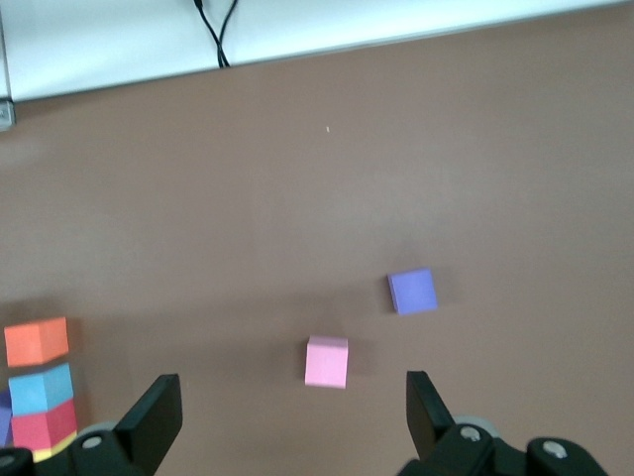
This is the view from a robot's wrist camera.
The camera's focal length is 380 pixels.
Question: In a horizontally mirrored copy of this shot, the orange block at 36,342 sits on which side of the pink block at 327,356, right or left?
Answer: Right

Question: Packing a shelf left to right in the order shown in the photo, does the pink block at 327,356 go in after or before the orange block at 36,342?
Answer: After

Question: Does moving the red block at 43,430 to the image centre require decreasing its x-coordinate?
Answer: No

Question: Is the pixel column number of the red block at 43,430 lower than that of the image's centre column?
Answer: Yes

